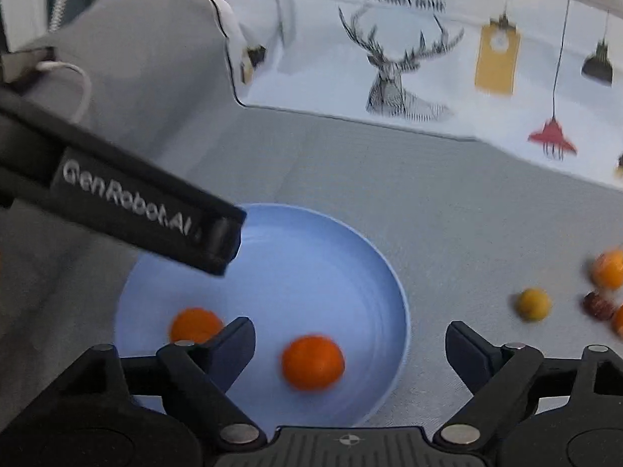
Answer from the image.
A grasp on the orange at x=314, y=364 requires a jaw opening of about 3.7cm.
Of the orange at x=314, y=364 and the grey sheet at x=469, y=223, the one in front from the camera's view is the orange.
